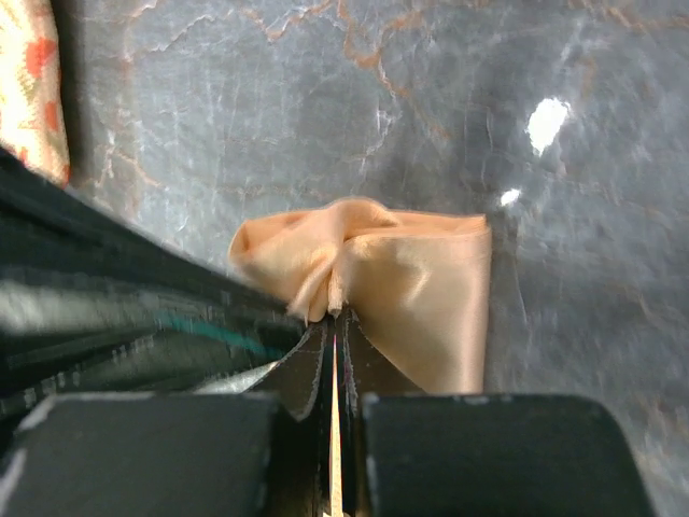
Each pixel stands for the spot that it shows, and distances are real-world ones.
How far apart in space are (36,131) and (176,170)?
0.140 meters

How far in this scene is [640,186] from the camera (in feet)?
0.308

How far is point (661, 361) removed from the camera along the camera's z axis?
0.321ft

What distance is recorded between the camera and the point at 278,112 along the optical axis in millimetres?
169

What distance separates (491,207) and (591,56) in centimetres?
4.2

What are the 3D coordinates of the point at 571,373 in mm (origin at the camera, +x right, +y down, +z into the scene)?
(61, 31, 112)

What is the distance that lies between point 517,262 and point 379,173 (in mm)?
53

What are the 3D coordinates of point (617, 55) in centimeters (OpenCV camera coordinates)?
(6.1, -4.5, 9.2)

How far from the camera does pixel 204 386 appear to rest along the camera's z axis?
116 mm

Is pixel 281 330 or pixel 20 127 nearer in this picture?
pixel 281 330

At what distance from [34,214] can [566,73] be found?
0.124 m

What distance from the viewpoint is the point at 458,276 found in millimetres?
120

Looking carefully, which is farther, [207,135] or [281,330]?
[207,135]

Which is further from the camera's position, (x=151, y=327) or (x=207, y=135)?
(x=207, y=135)

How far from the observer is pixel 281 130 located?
0.557 feet

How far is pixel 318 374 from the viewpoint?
8.8 centimetres

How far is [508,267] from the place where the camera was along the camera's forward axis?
0.388ft
